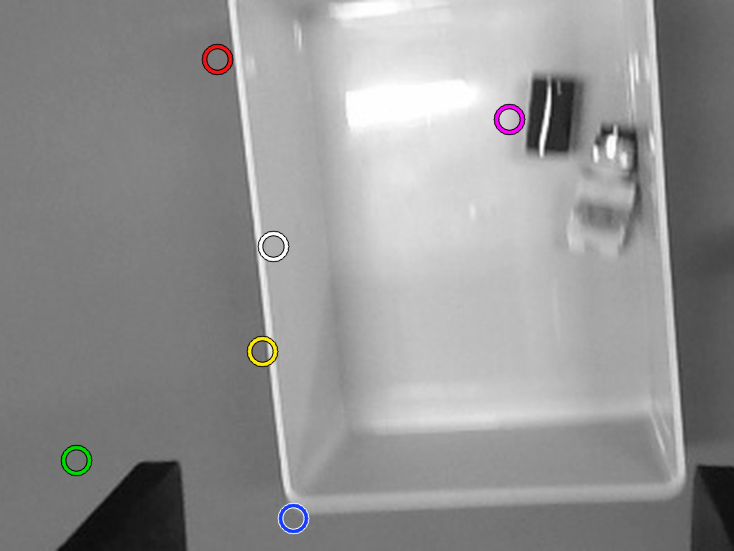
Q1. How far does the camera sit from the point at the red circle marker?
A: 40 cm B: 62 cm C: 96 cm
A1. B

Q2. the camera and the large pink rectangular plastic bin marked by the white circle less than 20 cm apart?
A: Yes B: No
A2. B

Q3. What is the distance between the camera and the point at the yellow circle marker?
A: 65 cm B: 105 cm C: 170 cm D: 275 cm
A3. A

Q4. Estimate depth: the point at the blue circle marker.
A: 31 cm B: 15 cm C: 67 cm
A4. C

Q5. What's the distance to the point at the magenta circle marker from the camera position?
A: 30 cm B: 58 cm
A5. B

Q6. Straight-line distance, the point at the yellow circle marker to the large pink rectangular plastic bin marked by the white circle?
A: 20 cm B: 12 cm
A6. B

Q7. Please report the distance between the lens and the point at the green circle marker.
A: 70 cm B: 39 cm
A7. A

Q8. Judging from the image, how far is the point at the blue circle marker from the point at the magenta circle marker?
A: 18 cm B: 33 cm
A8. B

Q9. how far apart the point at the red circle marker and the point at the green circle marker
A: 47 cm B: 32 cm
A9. B

